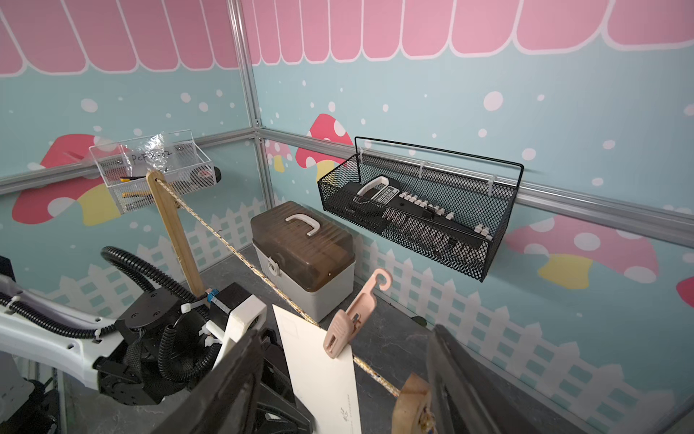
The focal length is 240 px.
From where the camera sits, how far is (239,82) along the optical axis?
88.3 cm

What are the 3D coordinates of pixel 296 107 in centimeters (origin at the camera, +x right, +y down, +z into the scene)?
(-14.8, -31.6, 80.3)

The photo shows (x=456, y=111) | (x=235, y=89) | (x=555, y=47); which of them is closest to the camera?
(x=555, y=47)

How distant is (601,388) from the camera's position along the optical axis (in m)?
0.477

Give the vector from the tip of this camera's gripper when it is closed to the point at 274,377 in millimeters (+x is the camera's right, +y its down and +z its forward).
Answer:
(-73, 116, 166)

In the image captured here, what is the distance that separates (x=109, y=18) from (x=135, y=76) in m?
0.123

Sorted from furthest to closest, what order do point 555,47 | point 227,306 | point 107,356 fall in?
point 555,47 > point 107,356 > point 227,306

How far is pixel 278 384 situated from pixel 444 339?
240 mm

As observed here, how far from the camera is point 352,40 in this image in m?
0.592

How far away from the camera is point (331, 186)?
53.8cm

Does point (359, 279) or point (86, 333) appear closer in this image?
point (86, 333)

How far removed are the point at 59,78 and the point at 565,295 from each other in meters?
1.200

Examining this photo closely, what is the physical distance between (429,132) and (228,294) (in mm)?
491

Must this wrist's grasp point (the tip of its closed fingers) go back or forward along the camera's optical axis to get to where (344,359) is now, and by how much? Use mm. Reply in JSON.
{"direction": "forward", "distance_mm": 86}

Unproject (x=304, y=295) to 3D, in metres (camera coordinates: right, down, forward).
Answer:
(-0.100, 0.215, 0.661)

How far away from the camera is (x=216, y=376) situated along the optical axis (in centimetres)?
7.0

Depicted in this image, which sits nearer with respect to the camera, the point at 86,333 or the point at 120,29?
the point at 86,333

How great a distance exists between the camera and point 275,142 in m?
0.946

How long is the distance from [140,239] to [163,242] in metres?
0.065

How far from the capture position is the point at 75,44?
58.3 cm

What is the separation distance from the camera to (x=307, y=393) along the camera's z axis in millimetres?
224

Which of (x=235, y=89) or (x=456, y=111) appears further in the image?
(x=235, y=89)

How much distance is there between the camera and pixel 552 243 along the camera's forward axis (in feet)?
1.481

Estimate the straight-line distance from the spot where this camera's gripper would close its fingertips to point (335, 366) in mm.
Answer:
114

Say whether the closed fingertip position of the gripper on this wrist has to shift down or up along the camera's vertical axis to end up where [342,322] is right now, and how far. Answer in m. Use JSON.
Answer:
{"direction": "down", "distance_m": 0.020}

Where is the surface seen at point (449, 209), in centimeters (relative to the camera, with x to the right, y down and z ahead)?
(23.6, -0.2, 52.7)

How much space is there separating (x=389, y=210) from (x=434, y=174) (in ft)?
0.406
